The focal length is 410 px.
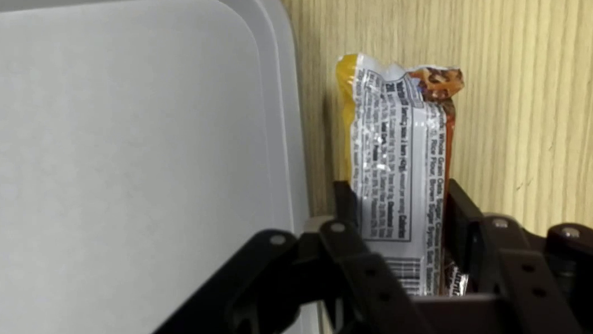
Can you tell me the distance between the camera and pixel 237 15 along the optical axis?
0.21 metres

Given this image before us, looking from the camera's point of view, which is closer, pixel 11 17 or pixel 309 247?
pixel 309 247

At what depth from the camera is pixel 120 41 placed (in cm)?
21.6

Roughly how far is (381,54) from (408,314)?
15.7cm

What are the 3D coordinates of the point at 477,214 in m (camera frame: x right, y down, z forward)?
(0.059, 0.015, 0.130)

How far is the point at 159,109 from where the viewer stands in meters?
0.22

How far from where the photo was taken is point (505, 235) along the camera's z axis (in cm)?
11.2

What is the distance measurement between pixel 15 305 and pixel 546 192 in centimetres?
28.6

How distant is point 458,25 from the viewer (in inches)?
8.00

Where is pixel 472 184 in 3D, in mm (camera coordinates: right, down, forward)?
(91, 9, 206)

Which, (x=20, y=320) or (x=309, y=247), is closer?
(x=309, y=247)

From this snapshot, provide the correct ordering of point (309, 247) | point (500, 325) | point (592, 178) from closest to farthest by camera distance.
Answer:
1. point (500, 325)
2. point (309, 247)
3. point (592, 178)

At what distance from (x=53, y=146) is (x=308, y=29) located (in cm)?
14.7

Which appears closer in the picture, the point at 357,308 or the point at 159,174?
the point at 357,308

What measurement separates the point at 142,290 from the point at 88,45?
131 millimetres

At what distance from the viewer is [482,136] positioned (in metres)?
0.20

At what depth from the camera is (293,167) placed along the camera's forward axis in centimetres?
19.6

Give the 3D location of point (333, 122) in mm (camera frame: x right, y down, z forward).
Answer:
(19, -23, 211)

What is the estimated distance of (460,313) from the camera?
0.288 ft

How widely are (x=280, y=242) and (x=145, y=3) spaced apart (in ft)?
0.52

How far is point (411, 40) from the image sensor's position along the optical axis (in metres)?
0.21

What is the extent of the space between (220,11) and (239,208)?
102mm

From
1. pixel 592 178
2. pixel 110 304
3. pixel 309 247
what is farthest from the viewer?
pixel 110 304
